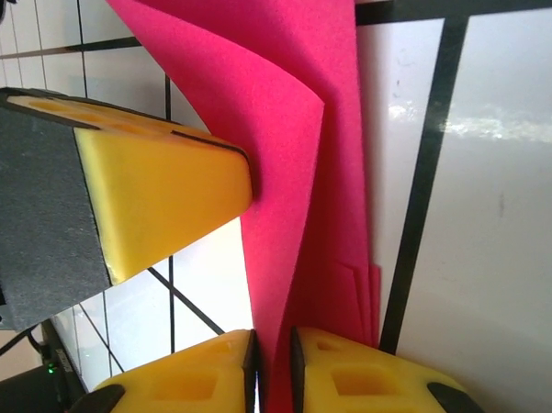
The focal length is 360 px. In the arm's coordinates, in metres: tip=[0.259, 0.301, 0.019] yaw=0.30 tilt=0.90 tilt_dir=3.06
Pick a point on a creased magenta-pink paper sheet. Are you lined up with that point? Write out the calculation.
Creased magenta-pink paper sheet: pixel (261, 60)
Spot straight below the gripper: (274, 346)
Offset right in the picture ≈ -0.001 m
Offset up in the picture ≈ 0.071 m
Picture right, in the arm's axes = (cos(yaw), sin(yaw)) = (cos(0.30), sin(0.30)) = (0.955, 0.296)
Picture up, in the arm's axes = (-sin(yaw), cos(yaw)) = (-0.296, 0.955)
Move = offset right × picture right + offset up × picture up = -0.001 × (0.955, 0.296) + 0.071 × (-0.296, 0.955) = (-0.022, 0.068) m
Goal = tip + move = (0.259, 0.301) + (-0.022, 0.068) = (0.237, 0.369) m
Distance to move = √((-0.022)² + 0.068²) = 0.071 m
Lined up (within 0.02 m)? 0.071 ≥ 0.02, so no
